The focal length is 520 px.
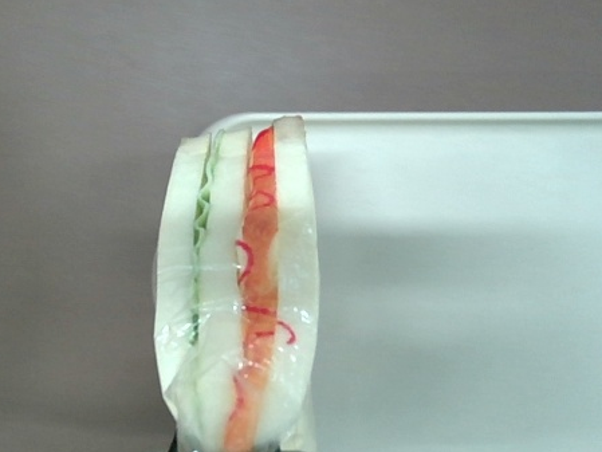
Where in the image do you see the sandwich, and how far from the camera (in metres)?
[237,335], 0.145 metres

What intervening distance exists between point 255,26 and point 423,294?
0.158 metres

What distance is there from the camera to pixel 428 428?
285mm

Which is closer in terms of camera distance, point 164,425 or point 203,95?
point 203,95

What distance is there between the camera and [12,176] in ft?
0.861

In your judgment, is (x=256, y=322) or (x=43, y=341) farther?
(x=43, y=341)

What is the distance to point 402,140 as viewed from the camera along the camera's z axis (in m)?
0.263

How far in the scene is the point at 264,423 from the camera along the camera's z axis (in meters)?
0.130

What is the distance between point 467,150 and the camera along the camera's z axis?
0.264m

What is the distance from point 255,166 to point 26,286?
166mm

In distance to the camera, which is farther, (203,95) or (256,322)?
(203,95)

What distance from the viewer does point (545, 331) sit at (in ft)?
0.910

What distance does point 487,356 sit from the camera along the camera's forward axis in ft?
0.915

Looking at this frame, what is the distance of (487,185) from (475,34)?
7.2 cm

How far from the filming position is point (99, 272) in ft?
0.889

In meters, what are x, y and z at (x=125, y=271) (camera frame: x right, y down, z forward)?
(-0.094, 0.024, 0.271)

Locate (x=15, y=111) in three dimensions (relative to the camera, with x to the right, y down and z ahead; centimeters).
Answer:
(-14.4, -5.8, 25.8)

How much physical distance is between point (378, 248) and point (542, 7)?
0.136 meters
